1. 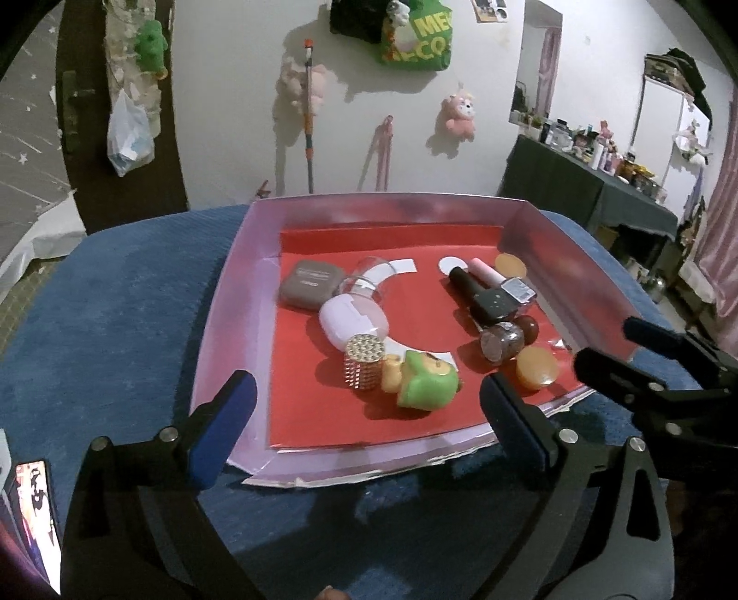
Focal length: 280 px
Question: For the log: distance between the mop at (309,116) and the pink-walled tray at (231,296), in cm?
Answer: 115.5 cm

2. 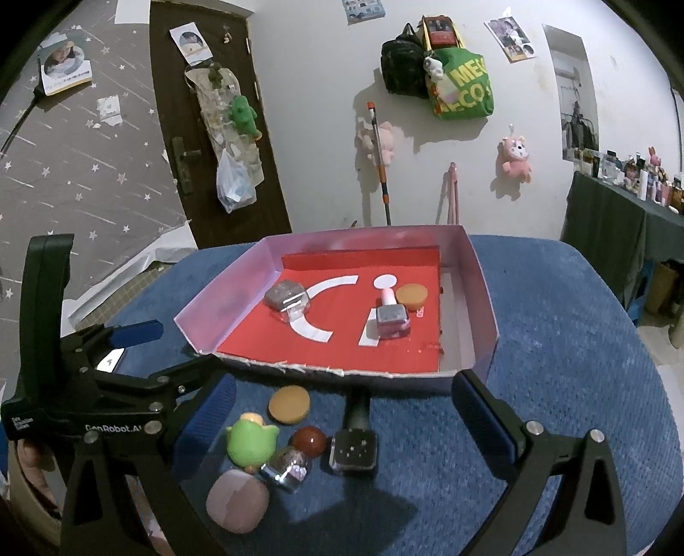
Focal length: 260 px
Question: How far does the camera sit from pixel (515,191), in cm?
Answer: 114.8 cm.

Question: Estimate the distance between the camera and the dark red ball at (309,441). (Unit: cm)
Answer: Its depth is about 17.1 cm.

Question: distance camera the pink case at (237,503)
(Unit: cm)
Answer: About 12.9 cm from the camera.

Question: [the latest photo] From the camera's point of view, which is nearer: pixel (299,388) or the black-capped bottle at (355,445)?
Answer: The black-capped bottle at (355,445) sits closer.

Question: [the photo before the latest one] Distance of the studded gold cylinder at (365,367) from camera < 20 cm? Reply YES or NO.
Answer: YES

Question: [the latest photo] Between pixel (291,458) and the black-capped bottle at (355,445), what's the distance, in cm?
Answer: Best guess: 4.7 cm.

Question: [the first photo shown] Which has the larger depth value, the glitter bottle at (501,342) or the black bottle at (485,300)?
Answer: The black bottle.

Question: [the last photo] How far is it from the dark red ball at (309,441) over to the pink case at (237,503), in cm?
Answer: 7.4 cm or so.

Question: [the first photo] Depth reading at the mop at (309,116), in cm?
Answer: Around 102.3 cm.

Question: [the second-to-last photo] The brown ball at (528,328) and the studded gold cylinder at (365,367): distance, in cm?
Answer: 13.7 cm

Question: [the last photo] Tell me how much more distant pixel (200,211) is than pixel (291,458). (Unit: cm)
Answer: 81.9 cm farther.

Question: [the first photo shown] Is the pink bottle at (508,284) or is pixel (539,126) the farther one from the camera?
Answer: Pixel (539,126), it's more distant.

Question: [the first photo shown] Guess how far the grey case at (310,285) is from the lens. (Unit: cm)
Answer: The grey case at (310,285) sits about 23.3 cm away.

